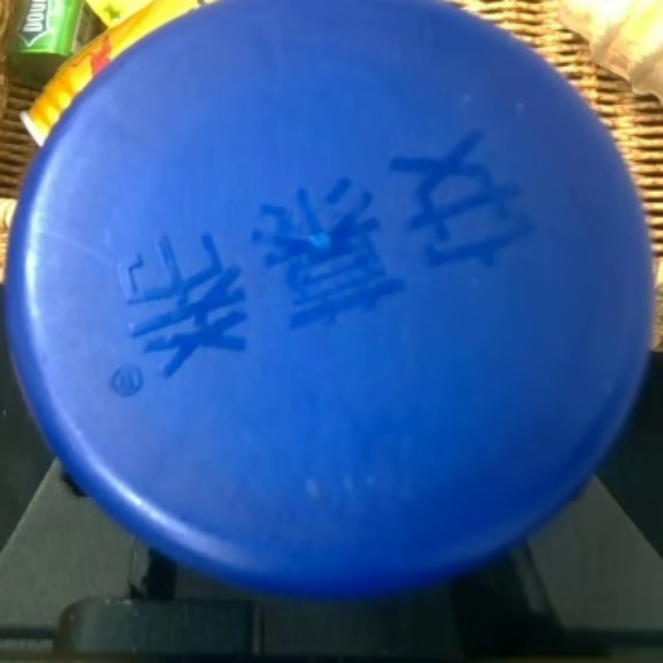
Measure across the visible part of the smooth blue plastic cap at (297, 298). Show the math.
True size ≈ 6.6 cm
Endpoints: (8, 298), (651, 298)
Size in pixels = 651 - 8 = 643 px
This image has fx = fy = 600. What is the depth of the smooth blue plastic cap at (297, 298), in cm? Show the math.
Depth = focal length * true size / size in pixels = 600 * 6.6 / 643 = 6.2 cm
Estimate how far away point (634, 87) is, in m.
0.21
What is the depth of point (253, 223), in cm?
6.1
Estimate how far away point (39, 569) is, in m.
0.07
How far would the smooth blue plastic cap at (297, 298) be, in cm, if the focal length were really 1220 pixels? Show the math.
Depth = focal length * true size / size in pixels = 1220 * 6.6 / 643 = 12.5 cm
